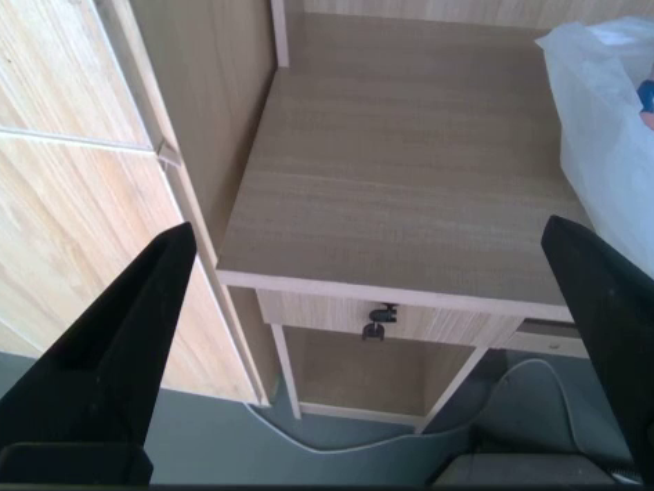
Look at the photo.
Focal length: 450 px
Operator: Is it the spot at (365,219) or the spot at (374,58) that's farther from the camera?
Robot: The spot at (374,58)
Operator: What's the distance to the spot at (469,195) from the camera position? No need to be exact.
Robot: 502 millimeters
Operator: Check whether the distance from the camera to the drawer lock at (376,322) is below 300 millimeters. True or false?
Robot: False
